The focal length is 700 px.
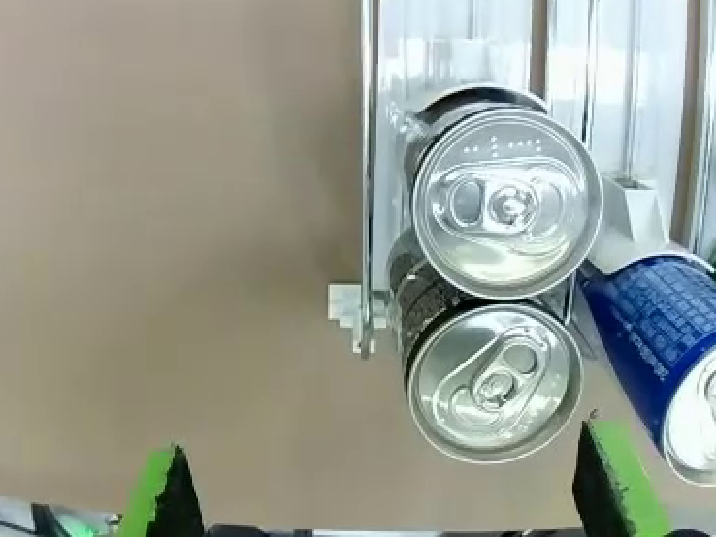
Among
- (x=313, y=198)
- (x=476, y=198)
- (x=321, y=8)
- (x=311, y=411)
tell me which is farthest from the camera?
(x=311, y=411)

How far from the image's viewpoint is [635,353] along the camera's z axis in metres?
0.21

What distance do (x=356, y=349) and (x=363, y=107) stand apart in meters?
0.11

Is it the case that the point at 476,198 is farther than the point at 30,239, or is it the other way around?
the point at 30,239

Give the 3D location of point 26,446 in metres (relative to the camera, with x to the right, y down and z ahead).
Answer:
(-0.182, 0.100, 0.351)

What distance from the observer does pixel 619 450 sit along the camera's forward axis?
0.12 metres

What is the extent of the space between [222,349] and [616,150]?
0.20m

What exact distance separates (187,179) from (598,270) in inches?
7.03

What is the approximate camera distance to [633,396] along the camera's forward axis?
0.21m

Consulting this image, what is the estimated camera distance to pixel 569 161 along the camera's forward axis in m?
0.18

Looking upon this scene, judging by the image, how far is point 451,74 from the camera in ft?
0.93

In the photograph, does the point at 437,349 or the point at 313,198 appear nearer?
the point at 437,349

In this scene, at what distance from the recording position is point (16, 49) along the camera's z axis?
0.936ft

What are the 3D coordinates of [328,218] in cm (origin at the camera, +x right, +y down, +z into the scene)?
(-1.3, -2.2, 31.1)

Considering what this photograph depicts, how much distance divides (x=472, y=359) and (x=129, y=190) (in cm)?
18.6

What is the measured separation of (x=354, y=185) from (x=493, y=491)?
0.589ft

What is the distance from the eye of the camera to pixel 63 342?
13.00 inches

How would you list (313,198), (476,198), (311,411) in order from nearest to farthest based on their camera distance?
1. (476,198)
2. (313,198)
3. (311,411)

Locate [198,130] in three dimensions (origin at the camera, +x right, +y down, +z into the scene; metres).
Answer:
(-0.069, -0.060, 0.298)

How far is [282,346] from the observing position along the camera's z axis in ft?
1.08

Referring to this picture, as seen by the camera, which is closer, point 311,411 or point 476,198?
point 476,198

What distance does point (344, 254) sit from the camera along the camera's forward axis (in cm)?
31.7

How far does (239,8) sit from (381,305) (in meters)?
0.14
